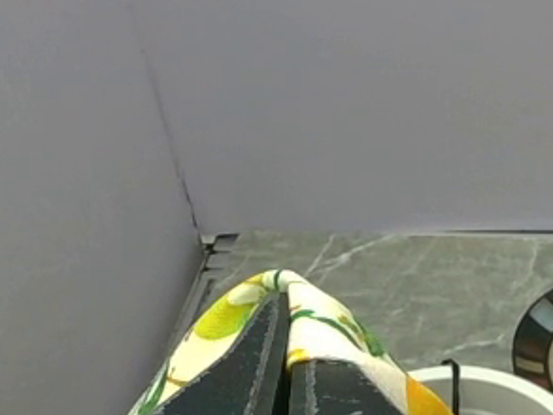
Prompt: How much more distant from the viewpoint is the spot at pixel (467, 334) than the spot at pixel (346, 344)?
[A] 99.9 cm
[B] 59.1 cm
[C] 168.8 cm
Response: B

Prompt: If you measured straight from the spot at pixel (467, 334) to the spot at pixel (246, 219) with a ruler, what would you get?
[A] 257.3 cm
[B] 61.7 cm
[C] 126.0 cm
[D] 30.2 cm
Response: D

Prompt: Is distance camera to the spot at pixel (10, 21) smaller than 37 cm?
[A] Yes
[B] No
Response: B

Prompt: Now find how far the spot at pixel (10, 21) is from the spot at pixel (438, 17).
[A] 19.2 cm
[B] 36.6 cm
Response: B

